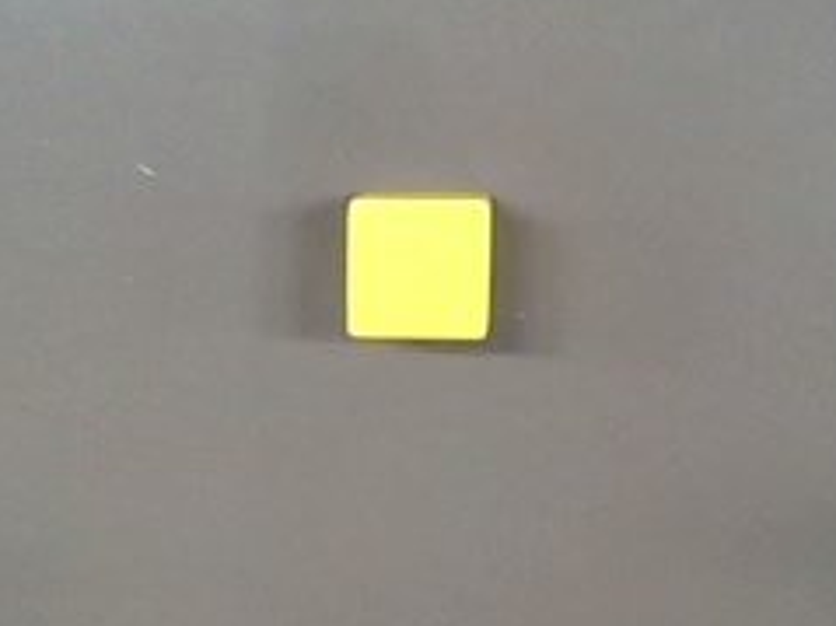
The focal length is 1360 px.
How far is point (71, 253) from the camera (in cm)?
53.1
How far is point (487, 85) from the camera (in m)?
0.509
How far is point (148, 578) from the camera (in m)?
0.553
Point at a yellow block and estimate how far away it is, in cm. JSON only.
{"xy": [421, 246], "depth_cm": 47.1}
